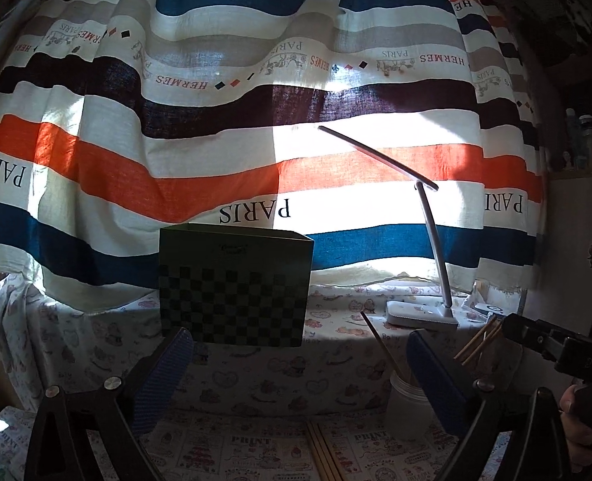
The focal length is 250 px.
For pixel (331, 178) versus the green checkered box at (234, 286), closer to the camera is the green checkered box at (234, 286).
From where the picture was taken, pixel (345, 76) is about 16.2 in away.
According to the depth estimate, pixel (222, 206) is 15.2 in from the camera.
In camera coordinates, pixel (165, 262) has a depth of 10.0 in.
